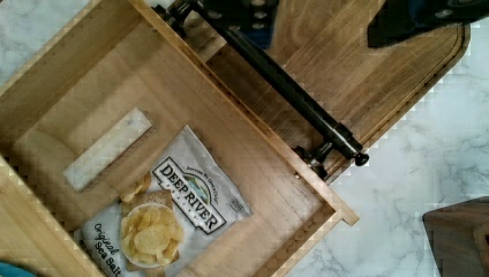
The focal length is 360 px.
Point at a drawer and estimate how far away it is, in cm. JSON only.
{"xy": [190, 104], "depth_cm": 44.9}
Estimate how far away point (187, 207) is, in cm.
40.1
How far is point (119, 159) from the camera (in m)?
0.445
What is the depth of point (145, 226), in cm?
39.8
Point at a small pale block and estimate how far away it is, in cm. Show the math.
Pixel: (106, 150)
Opposite edges: (70, 182), (144, 115)
Apparent size = sqrt((144 - 70)**2 + (182 - 115)**2) = 100 px
Actual size ~ 11.7 cm
Depth = focal length * actual size / apparent size = 360 * 11.7 / 100 = 42.1 cm
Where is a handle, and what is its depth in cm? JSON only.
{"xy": [288, 87], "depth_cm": 38.6}
